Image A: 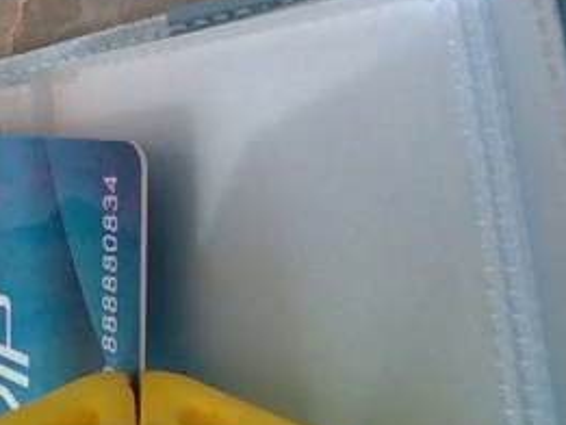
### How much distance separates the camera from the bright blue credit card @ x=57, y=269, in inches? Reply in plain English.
Looking through the camera, the bright blue credit card @ x=57, y=269 is about 4.1 inches away.

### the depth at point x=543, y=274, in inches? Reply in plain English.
Point x=543, y=274 lies at roughly 3.3 inches from the camera.

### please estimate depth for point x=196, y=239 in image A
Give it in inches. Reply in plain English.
Looking through the camera, point x=196, y=239 in image A is about 4.1 inches away.

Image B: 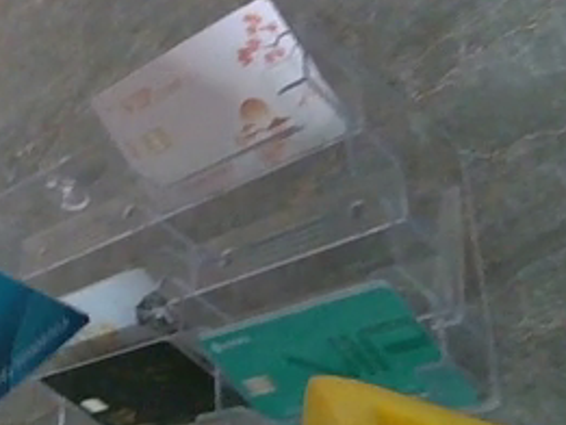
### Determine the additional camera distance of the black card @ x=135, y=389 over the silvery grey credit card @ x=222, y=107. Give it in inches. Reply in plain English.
From the viewpoint, the black card @ x=135, y=389 is farther than the silvery grey credit card @ x=222, y=107 by approximately 2.5 inches.

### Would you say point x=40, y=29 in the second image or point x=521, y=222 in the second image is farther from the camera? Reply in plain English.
Comparing point x=521, y=222 in the second image and point x=40, y=29 in the second image, the more distant object is point x=40, y=29 in the second image.

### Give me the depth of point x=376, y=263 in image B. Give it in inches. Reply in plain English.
As far as I can tell, point x=376, y=263 in image B is 11.7 inches from the camera.

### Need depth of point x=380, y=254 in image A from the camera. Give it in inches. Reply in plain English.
In camera coordinates, point x=380, y=254 in image A has a depth of 3.6 inches.

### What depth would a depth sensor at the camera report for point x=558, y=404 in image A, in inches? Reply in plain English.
From the lens, point x=558, y=404 in image A is about 3.4 inches away.

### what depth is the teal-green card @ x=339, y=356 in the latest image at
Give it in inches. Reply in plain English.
Relative to the camera, the teal-green card @ x=339, y=356 in the latest image sits at a depth of 12.2 inches.

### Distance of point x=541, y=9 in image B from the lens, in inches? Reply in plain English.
The distance from the camera to point x=541, y=9 in image B is 13.7 inches.

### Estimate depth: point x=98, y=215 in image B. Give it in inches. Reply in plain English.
The depth at point x=98, y=215 in image B is 14.6 inches.

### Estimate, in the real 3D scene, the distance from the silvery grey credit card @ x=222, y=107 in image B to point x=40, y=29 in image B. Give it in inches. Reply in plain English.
The real-world distance between the silvery grey credit card @ x=222, y=107 in image B and point x=40, y=29 in image B is approximately 16.2 inches.

